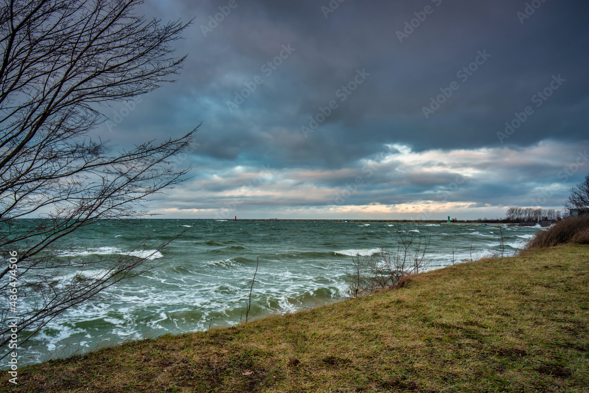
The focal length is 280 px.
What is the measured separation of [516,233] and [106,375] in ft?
161

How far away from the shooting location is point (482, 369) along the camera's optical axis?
2826 mm

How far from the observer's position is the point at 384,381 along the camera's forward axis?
2.68 meters

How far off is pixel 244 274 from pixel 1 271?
31.8ft

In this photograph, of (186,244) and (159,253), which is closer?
(159,253)

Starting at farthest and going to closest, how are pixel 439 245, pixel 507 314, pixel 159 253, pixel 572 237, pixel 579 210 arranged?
pixel 579 210
pixel 439 245
pixel 159 253
pixel 572 237
pixel 507 314

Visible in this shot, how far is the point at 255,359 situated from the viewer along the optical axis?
327cm

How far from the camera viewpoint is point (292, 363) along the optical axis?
123 inches

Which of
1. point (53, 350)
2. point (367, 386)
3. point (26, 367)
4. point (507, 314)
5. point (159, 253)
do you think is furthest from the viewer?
point (159, 253)

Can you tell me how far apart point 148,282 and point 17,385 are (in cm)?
769

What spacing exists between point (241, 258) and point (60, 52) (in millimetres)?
14296

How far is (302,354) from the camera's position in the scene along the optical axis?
3350mm

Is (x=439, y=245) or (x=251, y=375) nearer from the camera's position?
(x=251, y=375)

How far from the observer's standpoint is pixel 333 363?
308 cm

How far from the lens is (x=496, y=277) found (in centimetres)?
688

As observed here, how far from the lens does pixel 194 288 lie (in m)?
9.46

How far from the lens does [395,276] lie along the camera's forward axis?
8.28 m

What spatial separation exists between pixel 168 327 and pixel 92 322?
1921 mm

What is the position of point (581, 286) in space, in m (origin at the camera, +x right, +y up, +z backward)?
(5.66, -1.77, -5.59)

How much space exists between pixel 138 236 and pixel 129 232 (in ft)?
13.7

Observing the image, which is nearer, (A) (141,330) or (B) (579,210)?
(A) (141,330)

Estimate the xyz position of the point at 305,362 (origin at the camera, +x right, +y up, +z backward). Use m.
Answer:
(0.12, -1.83, -3.13)

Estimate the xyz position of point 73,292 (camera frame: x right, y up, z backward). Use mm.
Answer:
(-2318, -1009, -2980)
